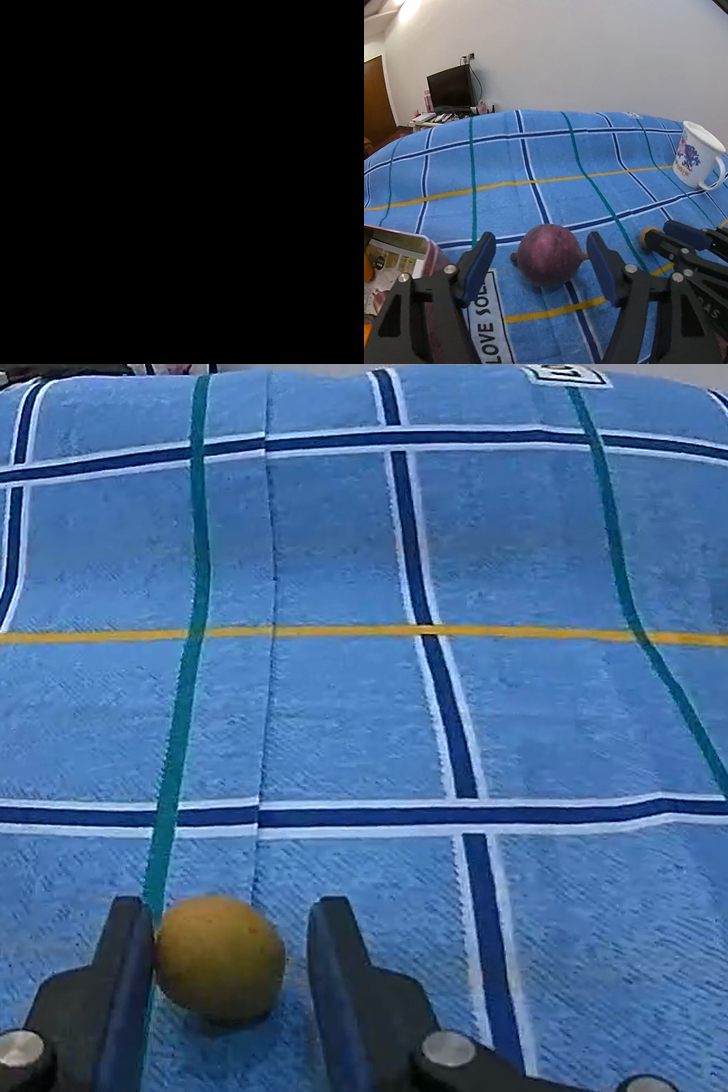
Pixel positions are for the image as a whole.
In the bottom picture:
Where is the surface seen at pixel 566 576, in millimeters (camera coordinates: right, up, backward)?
(75, 54, -239)

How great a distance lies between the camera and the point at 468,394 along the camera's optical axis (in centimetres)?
24.4

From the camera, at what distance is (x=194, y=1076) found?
0.121 meters

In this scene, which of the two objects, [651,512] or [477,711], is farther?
[651,512]

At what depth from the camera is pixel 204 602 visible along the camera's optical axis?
0.236m

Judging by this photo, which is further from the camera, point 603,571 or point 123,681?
point 603,571

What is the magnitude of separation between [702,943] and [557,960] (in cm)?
3.6

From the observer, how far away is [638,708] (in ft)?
0.654

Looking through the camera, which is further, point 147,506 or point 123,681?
point 147,506

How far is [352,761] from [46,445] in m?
0.189

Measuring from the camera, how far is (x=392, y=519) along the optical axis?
0.240 m

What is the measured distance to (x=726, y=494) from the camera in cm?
23.7

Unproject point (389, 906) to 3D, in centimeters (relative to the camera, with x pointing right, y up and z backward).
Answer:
(0.6, -4.0, -15.0)

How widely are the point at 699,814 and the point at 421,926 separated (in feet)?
0.271

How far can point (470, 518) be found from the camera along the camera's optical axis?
239 millimetres

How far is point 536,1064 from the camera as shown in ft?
0.400

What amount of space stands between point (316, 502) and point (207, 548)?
0.144ft
